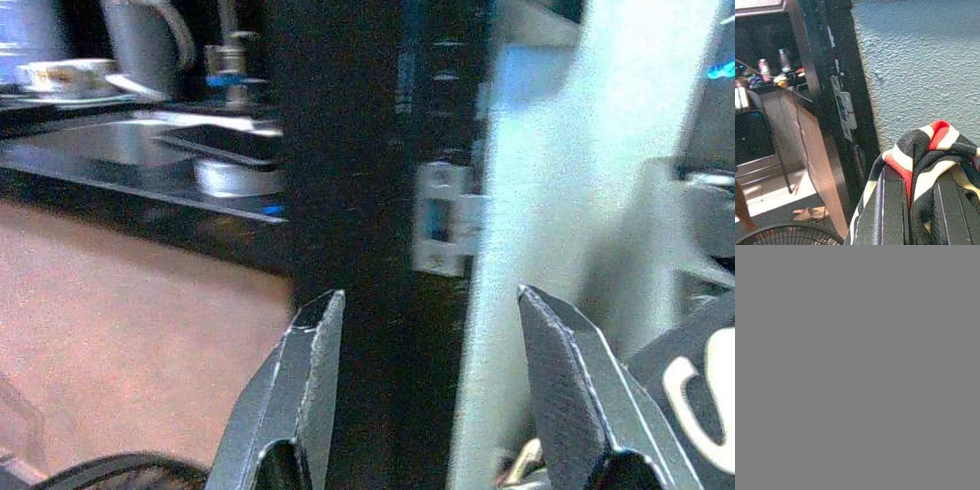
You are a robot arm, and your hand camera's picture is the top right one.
please estimate depth for the point at (x=847, y=111)
Options: 0.389m | 0.269m
0.269m
Camera-to-point at (x=839, y=144) range?
Options: 0.047m | 0.304m | 0.088m | 0.163m
0.304m
quick check: the point at (x=773, y=237) or the point at (x=958, y=214) closer to cam?
Options: the point at (x=773, y=237) | the point at (x=958, y=214)
the point at (x=958, y=214)
Which is the far one, the point at (x=952, y=194) or the point at (x=789, y=232)?
Options: the point at (x=789, y=232) | the point at (x=952, y=194)
the point at (x=789, y=232)
Give me the depth of the point at (x=973, y=29).
Options: 0.278m | 1.232m | 0.585m
0.278m
